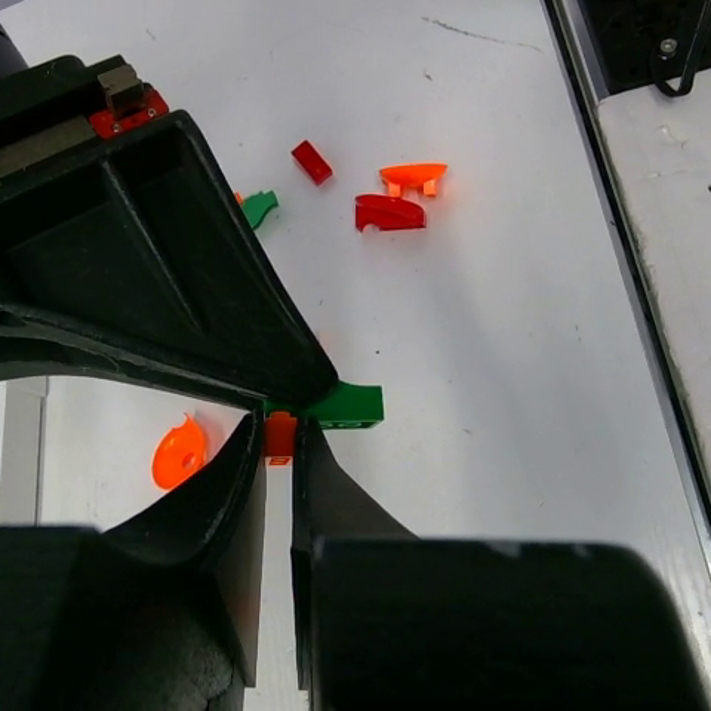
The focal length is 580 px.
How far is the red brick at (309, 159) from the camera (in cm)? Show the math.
True size ≈ 3.4 cm
Edges: (297, 145), (325, 179)
Size in the image = sqrt((325 - 297)^2 + (179 - 145)^2) = 44 px
Distance from the camera = focal length * true size / size in the image = 580 * 3.4 / 44 = 44.8 cm
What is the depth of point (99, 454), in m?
0.442
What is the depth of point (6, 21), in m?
0.630
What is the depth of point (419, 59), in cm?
45.0
